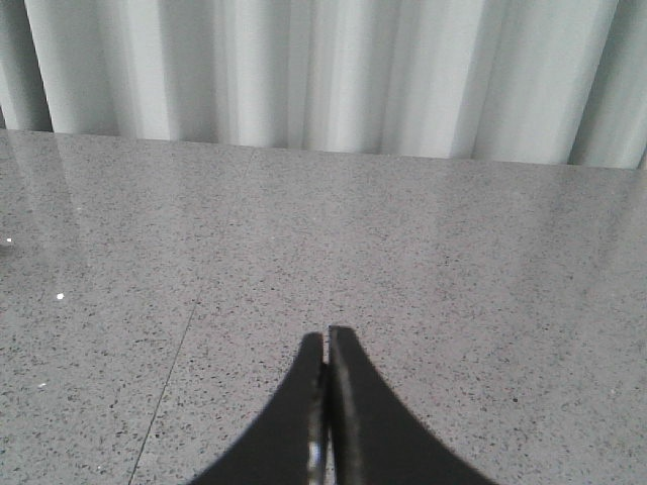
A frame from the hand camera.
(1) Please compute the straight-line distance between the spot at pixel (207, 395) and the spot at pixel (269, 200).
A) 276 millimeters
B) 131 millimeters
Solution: A) 276 millimeters
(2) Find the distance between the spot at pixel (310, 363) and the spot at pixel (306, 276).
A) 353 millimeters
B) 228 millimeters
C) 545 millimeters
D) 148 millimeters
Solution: A) 353 millimeters
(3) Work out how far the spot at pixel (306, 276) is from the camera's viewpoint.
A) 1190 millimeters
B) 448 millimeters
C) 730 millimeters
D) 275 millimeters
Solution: B) 448 millimeters
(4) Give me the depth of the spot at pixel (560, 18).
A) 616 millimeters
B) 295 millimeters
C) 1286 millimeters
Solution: A) 616 millimeters
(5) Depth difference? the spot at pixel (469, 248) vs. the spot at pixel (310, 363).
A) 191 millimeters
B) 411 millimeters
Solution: B) 411 millimeters
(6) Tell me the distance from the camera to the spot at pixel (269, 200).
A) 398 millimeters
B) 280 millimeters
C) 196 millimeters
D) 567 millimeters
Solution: D) 567 millimeters
